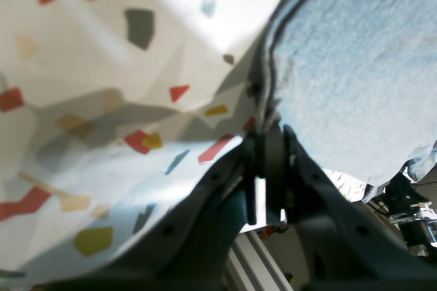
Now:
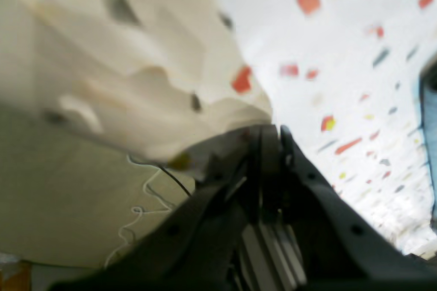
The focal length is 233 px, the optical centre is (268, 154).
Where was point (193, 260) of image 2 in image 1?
on the gripper
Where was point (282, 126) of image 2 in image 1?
moved
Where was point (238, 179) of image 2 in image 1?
on the gripper
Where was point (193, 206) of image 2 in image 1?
on the gripper
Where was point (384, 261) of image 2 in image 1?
on the gripper
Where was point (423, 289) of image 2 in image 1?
on the gripper
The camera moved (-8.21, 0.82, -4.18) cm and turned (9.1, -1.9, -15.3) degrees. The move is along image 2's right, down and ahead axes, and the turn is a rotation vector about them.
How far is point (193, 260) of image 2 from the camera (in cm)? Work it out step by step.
In image 1: it moves with the camera, so can't triangulate
Depth by eye ≈ 6.0 cm
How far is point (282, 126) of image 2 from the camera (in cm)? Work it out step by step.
In image 1: it moved, so can't triangulate
Depth by eye ≈ 11.4 cm
